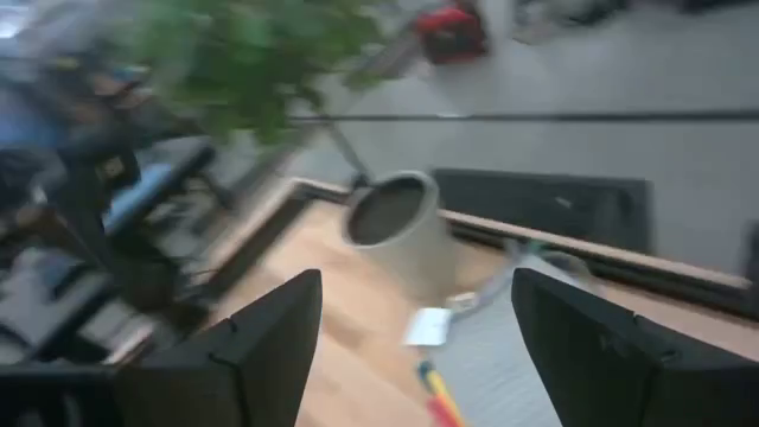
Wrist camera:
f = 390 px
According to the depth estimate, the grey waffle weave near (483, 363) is 31.1 centimetres from the camera.
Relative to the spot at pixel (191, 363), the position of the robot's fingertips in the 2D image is higher.
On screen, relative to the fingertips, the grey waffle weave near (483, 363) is lower.
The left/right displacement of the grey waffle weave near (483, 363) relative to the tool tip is 7.3 centimetres right.
